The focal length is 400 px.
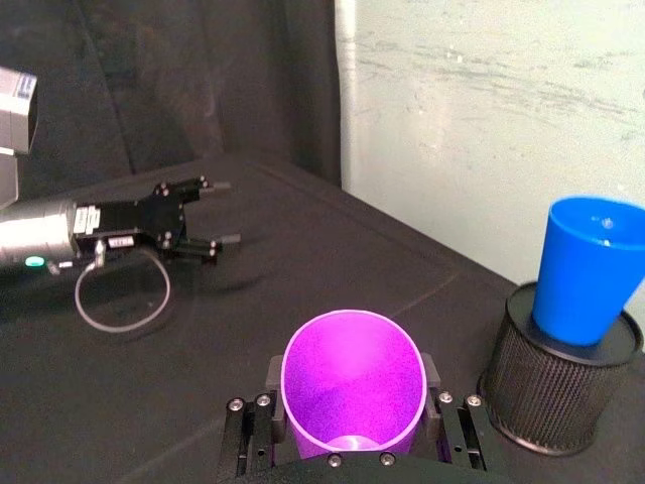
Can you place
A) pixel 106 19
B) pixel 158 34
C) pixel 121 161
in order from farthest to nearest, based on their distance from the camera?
pixel 121 161 > pixel 158 34 > pixel 106 19

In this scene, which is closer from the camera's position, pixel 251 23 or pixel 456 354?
pixel 456 354

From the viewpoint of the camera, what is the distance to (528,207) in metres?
0.694

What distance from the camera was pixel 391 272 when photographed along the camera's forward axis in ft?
1.585

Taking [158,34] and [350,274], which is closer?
[350,274]

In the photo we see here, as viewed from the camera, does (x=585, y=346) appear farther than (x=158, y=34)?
No

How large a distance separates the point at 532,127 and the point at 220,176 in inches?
21.60

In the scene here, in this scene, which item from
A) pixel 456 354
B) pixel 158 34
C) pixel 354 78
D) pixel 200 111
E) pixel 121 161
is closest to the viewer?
pixel 456 354

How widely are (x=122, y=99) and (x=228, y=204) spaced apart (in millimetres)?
288

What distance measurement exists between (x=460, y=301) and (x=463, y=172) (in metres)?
0.429

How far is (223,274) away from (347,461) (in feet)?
1.331

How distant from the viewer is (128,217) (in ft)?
1.234

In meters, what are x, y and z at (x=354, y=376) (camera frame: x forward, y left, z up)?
(0.171, -0.014, -0.058)

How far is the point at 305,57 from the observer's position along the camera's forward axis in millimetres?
858

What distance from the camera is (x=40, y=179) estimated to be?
68.6 centimetres

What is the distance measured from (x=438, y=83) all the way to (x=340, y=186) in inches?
15.75

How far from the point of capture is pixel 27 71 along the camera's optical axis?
2.009ft

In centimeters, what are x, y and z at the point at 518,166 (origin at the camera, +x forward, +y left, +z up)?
(68.3, -34.1, 13.1)

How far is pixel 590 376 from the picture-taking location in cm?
24.4

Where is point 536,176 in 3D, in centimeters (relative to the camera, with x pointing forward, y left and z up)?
(66.1, -36.0, 11.0)

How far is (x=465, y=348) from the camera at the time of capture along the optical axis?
379mm

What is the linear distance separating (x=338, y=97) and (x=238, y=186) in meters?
0.401

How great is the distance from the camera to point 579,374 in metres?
0.245
